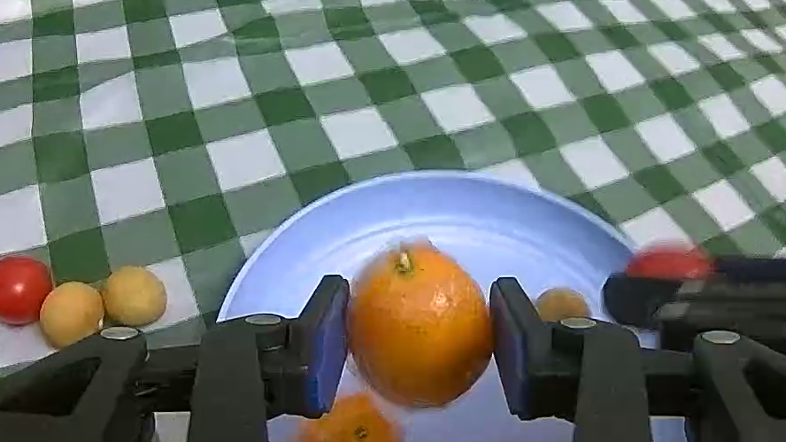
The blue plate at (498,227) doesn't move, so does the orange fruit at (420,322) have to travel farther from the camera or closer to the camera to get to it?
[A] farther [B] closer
A
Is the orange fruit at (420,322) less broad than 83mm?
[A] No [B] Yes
B
